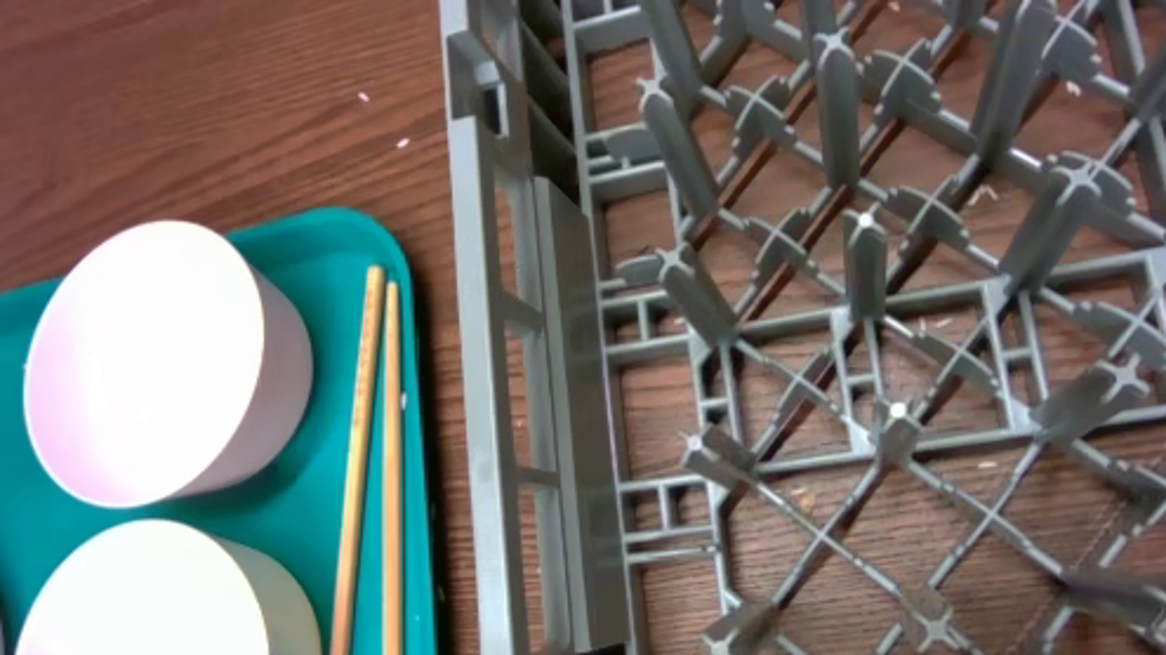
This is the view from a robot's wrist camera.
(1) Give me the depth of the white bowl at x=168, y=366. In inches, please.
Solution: About 13.4 in.
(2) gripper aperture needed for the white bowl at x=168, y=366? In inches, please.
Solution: About 4.7 in.
